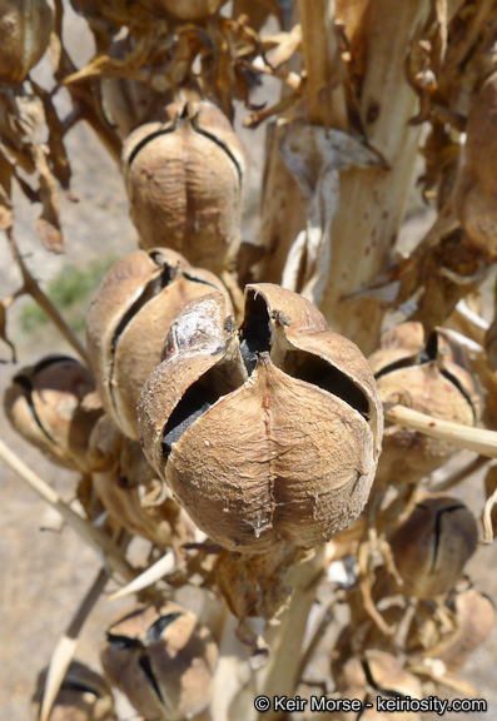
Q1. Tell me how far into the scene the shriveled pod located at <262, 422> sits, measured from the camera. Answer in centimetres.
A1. 15.1 cm.

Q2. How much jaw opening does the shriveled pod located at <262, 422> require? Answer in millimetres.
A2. 33 mm wide.

